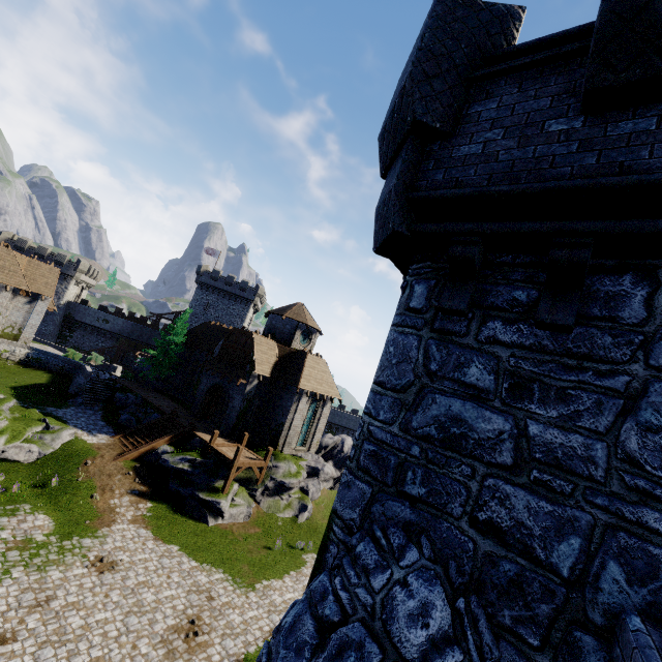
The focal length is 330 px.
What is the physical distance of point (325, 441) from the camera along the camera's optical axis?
33375mm

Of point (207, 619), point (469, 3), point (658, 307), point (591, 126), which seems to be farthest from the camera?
point (207, 619)

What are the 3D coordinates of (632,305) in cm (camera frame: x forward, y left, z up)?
(305, -278, 23)

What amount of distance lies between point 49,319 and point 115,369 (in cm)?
1966

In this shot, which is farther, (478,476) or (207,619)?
(207,619)

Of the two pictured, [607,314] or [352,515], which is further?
[352,515]

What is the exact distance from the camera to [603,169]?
3.09 metres

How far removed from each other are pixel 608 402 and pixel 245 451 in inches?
1043

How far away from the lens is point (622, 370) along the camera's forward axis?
295 cm

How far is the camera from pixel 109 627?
1246cm

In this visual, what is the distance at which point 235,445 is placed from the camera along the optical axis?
2647cm

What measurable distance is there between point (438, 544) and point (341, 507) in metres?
1.18

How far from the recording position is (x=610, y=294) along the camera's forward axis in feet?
10.4

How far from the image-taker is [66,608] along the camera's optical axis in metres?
12.6

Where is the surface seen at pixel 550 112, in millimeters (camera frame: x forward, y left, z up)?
(3543, -2353, 2342)

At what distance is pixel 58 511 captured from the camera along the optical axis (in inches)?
695

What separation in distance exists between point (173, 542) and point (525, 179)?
904 inches

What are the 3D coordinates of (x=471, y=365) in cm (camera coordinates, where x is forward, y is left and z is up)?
(367, -155, -38)

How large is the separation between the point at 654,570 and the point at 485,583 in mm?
1258

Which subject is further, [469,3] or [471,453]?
[469,3]

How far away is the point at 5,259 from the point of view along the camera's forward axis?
31.1 metres

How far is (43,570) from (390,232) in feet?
64.5

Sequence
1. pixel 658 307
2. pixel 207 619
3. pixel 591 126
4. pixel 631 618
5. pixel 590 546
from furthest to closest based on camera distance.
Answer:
1. pixel 207 619
2. pixel 591 126
3. pixel 658 307
4. pixel 590 546
5. pixel 631 618
